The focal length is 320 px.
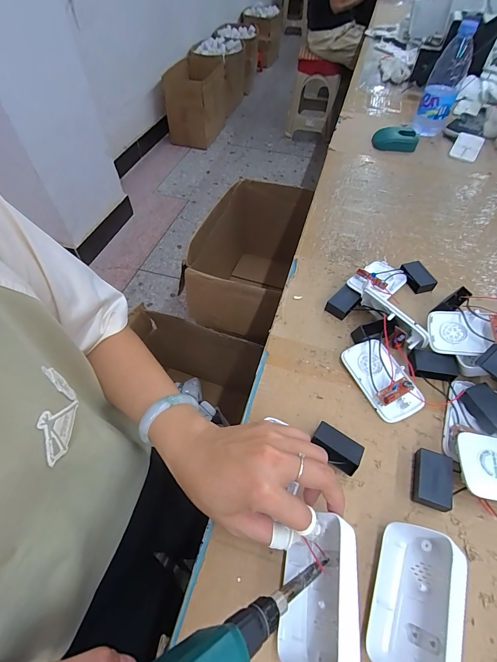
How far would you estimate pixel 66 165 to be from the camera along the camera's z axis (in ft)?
5.144

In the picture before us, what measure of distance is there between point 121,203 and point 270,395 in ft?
5.413

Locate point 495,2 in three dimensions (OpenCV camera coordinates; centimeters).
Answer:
(89.8, -119.4, 116.2)

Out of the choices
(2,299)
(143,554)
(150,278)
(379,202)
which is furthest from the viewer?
(150,278)

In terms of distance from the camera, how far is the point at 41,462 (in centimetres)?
20.8

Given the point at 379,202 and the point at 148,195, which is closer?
the point at 379,202

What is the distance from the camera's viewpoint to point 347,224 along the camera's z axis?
555 mm

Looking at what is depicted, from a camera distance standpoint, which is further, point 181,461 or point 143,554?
point 143,554

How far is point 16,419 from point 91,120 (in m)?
1.741

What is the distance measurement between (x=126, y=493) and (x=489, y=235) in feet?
2.220

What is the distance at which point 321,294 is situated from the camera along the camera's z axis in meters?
0.456

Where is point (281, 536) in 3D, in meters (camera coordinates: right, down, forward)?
(0.026, 0.163, 0.252)

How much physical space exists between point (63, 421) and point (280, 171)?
7.351 ft

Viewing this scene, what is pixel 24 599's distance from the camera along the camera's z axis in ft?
0.736

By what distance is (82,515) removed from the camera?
261mm

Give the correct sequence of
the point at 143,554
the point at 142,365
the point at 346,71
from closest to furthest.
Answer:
the point at 142,365, the point at 143,554, the point at 346,71

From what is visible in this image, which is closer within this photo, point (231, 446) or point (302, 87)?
point (231, 446)

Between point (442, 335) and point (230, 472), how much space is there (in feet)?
1.016

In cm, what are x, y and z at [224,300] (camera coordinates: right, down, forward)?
(-7.7, -9.9, 101.7)

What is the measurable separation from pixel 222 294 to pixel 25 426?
0.832m

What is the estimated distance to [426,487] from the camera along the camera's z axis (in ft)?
0.971

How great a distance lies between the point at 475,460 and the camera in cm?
30.0

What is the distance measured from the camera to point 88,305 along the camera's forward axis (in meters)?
0.315
